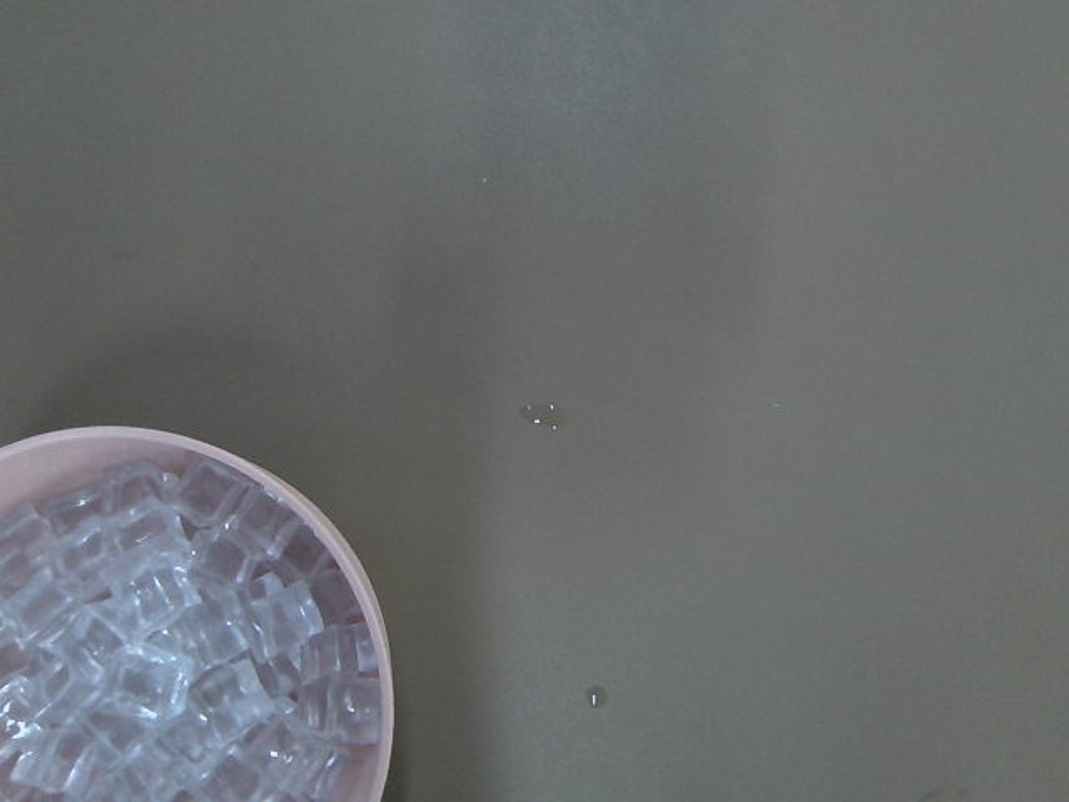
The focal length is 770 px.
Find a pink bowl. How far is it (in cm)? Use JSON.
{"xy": [42, 466], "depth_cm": 29.7}
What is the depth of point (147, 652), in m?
0.301
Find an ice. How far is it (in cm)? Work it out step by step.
Location: (206, 493)
Edge pixels: (184, 476), (233, 511)
Apparent size = √((233 - 184)² + (511 - 476)²) = 60 px
True size ≈ 2.5 cm
Depth = focal length × true size / apparent size = 770 × 2.5 / 60 = 32.1 cm
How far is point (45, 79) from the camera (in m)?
0.375
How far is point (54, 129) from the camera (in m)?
0.374
